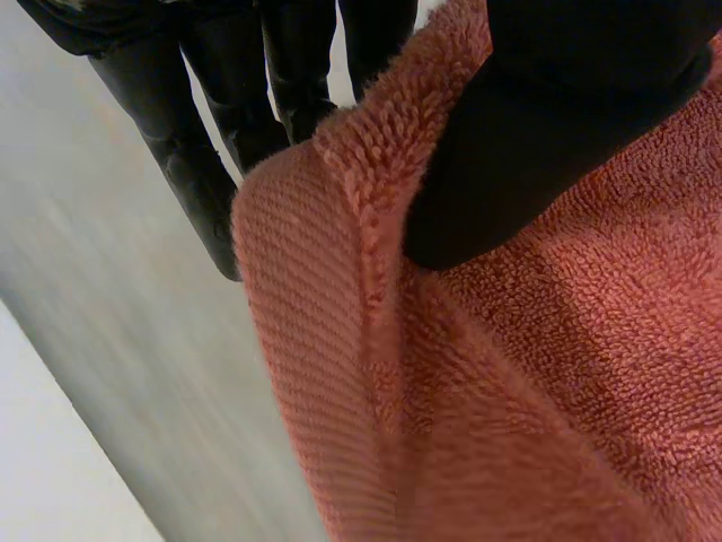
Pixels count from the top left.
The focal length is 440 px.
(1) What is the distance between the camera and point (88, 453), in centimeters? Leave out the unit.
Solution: 49.1
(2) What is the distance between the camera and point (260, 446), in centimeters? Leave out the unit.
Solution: 54.9
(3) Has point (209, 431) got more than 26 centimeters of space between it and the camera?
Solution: Yes
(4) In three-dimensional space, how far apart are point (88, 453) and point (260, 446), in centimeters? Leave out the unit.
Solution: 18.9
